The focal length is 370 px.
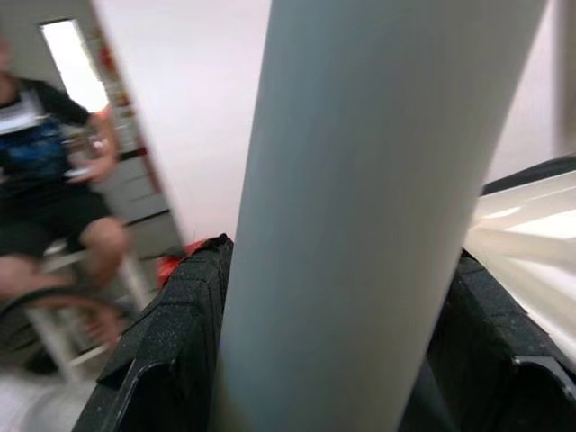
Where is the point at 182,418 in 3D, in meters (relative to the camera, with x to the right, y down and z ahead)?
(-0.017, 0.034, 0.060)

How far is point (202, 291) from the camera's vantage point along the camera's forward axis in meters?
0.071

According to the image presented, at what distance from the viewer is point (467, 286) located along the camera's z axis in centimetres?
7.0

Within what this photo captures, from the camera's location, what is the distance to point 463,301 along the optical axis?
6.8 cm

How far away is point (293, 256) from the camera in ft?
0.187

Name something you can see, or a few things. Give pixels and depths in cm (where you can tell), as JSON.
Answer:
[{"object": "leg", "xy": [379, 198], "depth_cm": 5.5}, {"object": "seated person", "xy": [54, 179]}]

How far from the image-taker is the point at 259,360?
0.204ft

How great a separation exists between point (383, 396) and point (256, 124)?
5.1 cm

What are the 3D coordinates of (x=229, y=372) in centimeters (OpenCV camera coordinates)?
(-1.1, 2.9, 6.7)

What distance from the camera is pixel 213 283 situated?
0.251 feet

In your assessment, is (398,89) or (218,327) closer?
(398,89)

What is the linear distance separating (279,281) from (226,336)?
19 mm

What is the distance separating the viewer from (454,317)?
0.231 feet

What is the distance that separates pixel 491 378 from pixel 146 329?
59 mm

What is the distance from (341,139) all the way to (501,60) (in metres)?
0.030

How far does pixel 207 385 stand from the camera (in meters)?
0.068
